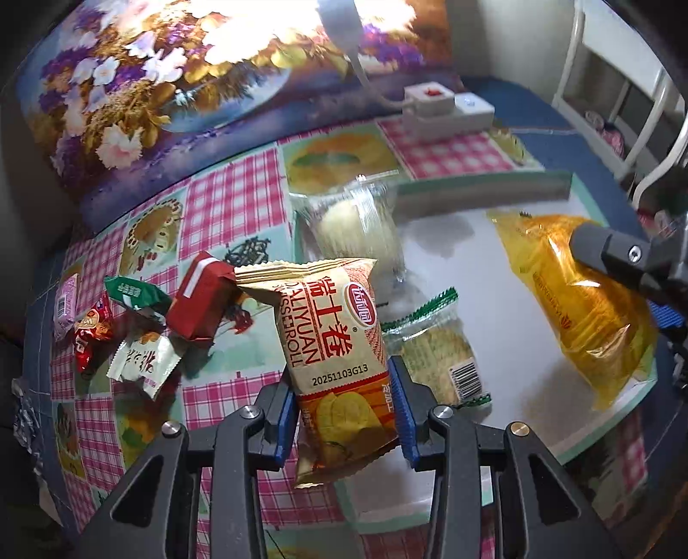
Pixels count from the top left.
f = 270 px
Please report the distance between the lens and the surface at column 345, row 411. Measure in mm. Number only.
92

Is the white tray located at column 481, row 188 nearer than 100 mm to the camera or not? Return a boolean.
False

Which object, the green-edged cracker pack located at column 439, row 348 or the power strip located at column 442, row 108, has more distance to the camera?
power strip

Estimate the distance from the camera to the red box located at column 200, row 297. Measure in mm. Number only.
187

